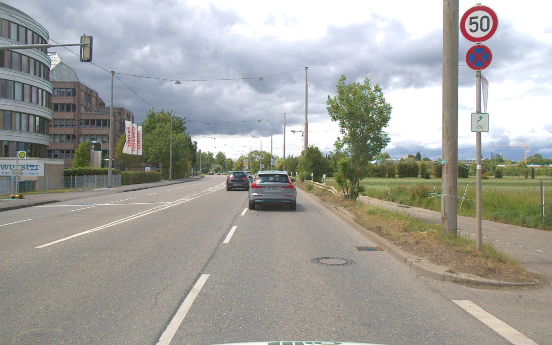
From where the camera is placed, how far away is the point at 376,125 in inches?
752

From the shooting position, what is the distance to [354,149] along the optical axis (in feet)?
61.1

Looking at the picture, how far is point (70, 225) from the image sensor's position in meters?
13.5

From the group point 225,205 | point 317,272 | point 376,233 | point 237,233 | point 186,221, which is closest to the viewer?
point 317,272

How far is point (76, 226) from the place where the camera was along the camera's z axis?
13226 mm

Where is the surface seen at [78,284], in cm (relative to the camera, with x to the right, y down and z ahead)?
(-274, 148, 630)

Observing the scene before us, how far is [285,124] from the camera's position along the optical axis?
77590 mm

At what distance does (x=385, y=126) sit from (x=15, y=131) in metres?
52.3

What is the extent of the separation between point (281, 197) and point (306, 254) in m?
7.98

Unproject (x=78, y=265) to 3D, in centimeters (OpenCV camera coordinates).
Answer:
(-323, 146, 743)

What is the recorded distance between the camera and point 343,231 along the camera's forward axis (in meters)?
12.1

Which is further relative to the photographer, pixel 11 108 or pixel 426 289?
pixel 11 108

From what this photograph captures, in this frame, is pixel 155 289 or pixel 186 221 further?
pixel 186 221

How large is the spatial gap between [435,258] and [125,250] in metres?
5.67

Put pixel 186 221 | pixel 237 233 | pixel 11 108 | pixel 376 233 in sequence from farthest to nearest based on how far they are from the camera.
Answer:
pixel 11 108, pixel 186 221, pixel 237 233, pixel 376 233

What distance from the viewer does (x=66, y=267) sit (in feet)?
24.1

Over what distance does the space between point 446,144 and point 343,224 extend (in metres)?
5.22

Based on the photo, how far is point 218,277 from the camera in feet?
22.4

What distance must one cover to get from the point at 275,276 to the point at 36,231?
8355 mm

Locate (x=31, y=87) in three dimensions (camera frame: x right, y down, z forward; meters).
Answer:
(-31.65, -9.91, 58.93)

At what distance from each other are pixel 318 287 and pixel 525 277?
10.2 ft

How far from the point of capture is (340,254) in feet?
28.7

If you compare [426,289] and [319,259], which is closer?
[426,289]
